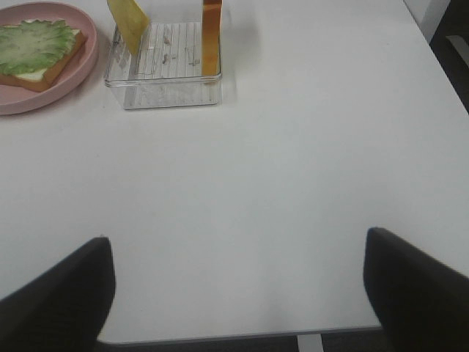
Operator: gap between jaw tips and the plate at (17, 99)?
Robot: The gap is 437 mm.
